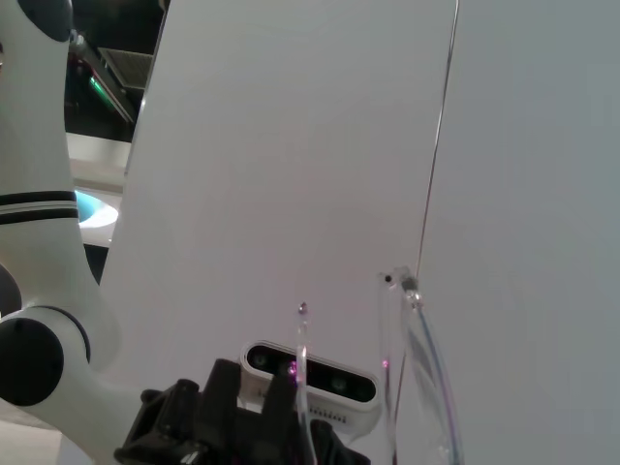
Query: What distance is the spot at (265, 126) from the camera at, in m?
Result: 0.796 m
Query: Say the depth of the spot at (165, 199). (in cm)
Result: 78.0 cm
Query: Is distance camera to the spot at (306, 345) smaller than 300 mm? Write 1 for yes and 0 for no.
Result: 0
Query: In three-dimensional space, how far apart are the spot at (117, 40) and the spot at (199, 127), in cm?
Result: 334.4 cm
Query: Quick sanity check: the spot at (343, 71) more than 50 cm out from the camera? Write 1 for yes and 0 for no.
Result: 1
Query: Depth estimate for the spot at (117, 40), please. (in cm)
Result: 376.0 cm
